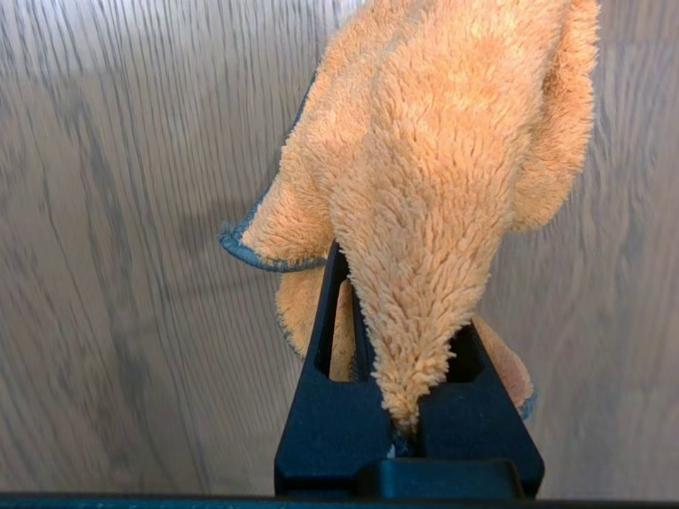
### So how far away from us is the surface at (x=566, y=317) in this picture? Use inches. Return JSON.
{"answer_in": 12.8}

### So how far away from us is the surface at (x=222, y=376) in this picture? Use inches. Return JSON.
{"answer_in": 13.7}

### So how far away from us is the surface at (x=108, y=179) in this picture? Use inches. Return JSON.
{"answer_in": 11.7}

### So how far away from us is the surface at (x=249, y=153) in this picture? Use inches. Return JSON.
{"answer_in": 11.5}

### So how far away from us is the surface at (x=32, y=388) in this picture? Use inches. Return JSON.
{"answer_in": 13.7}

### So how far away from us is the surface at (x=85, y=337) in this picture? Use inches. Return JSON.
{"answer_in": 13.3}

